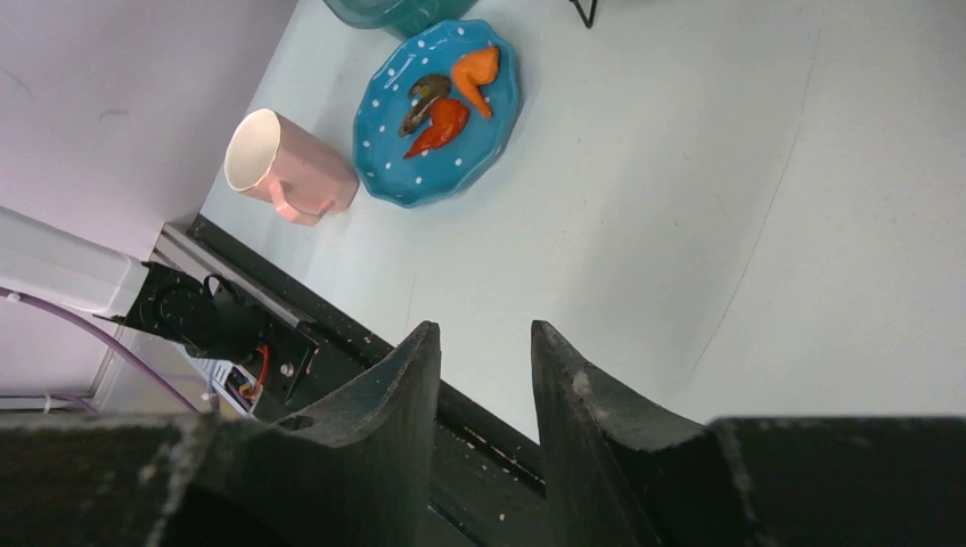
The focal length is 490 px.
the pink mug fingertip range - 36.8 centimeters.
fingertips to the blue dotted plate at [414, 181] - 36.0 centimeters.
